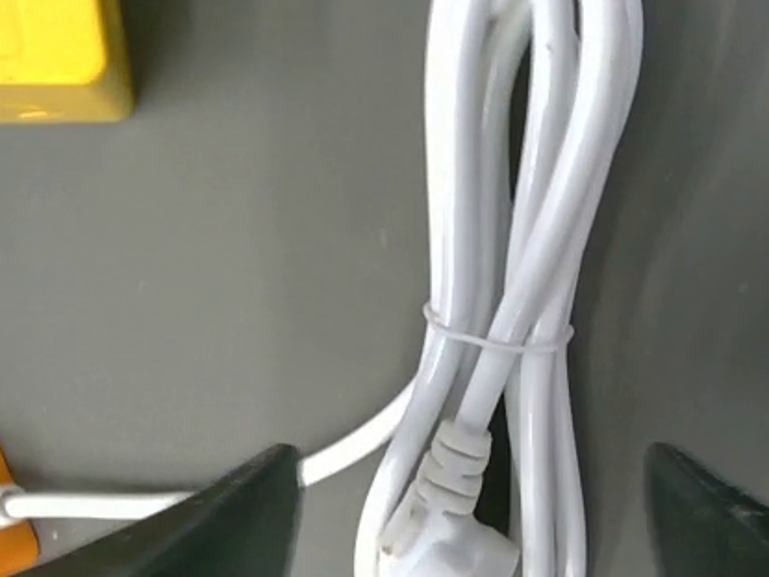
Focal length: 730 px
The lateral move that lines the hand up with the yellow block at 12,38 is 3.6 inches left.
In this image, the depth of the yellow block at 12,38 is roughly 5.6 inches.
